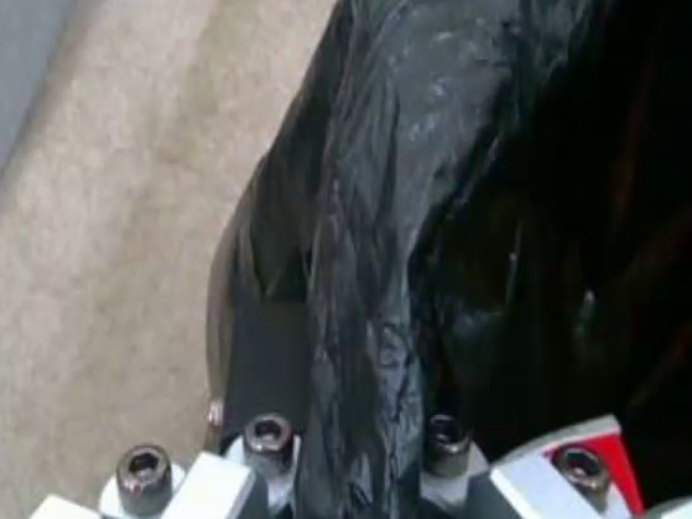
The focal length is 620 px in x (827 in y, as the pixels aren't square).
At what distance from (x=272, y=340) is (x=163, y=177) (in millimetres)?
449

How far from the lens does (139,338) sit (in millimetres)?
471

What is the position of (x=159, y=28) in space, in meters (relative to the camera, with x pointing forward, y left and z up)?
(0.608, 0.187, 0.174)

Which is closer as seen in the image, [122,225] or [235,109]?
[122,225]

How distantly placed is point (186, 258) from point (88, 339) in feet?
0.304

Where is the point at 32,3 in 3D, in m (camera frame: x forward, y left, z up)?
(0.519, 0.275, 0.170)

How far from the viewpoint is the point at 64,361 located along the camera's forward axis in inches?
17.92

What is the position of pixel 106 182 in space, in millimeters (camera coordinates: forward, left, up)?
(527, 211, 52)

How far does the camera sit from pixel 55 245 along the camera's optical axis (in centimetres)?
49.4

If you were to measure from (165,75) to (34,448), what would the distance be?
0.290m

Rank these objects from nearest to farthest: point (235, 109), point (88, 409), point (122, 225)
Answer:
point (88, 409)
point (122, 225)
point (235, 109)

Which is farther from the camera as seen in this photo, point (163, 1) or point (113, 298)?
point (163, 1)

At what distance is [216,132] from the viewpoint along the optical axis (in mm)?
563

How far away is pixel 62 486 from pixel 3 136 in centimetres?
24.0

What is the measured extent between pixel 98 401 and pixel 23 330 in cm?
8.0

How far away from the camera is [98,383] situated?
1.480 ft

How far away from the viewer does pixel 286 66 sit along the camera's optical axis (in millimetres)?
606

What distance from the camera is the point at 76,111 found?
55.4cm

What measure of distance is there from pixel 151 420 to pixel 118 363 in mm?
45

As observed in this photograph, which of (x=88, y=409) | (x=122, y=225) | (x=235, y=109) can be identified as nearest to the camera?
(x=88, y=409)

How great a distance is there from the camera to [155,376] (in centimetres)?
46.0

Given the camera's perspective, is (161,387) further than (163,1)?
No

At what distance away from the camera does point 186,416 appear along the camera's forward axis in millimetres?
450
